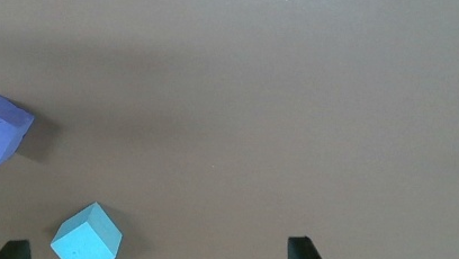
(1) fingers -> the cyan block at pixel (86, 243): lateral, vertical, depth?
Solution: Left 11.5 centimetres, then down 18.2 centimetres, then forward 36.2 centimetres
